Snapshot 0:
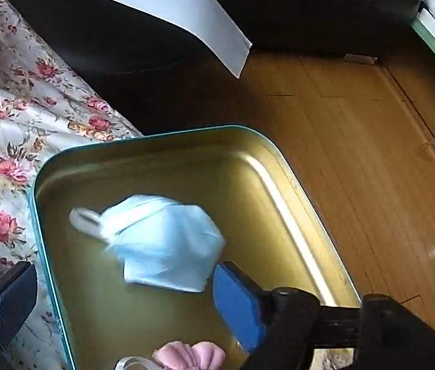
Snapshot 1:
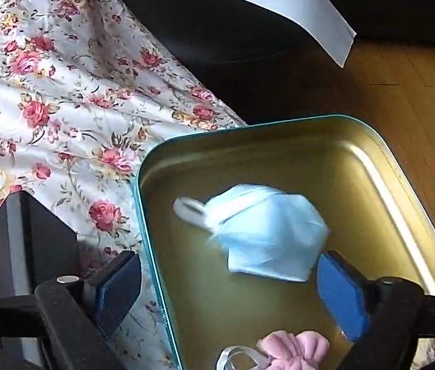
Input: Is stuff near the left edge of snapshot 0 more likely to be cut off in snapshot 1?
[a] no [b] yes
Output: [a] no
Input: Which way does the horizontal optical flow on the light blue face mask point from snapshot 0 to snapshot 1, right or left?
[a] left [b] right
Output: [b] right
